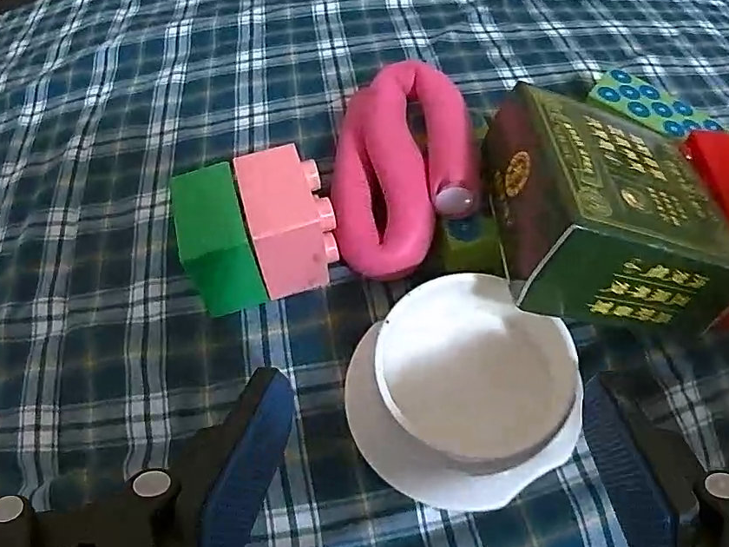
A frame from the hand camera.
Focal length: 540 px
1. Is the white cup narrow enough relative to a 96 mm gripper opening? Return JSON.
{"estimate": true}
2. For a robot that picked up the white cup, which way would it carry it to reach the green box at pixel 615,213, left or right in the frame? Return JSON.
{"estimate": "right"}
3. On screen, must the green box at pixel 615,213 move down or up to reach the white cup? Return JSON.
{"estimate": "down"}
